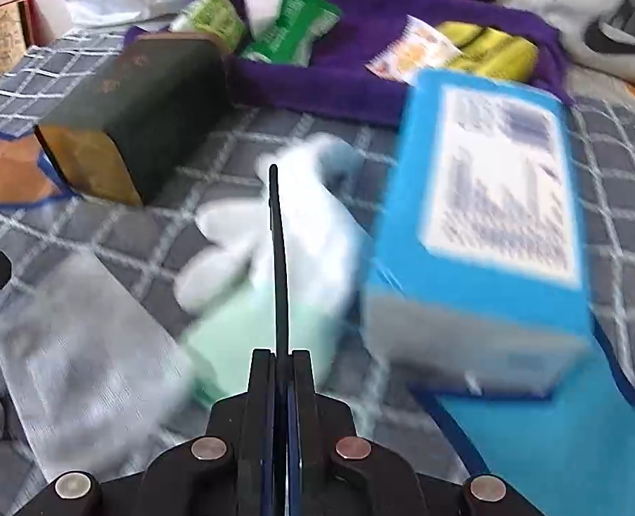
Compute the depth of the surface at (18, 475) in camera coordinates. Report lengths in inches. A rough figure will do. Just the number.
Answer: 6
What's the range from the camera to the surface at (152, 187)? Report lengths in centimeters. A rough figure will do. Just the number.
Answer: 25
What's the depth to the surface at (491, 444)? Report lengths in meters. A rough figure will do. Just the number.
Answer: 0.16
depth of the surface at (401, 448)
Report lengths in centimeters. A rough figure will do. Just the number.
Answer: 16
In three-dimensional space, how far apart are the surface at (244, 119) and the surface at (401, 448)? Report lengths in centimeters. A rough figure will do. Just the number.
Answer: 24
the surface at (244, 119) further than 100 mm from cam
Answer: Yes.
